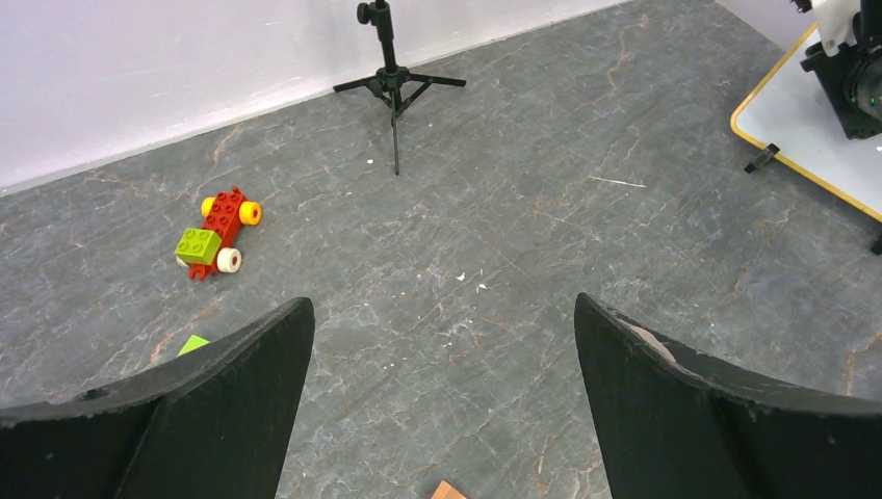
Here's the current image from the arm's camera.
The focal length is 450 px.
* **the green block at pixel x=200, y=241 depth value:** 46.5 cm
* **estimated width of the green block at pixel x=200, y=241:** 3.7 cm
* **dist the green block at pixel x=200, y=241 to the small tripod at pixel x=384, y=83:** 28.2 cm
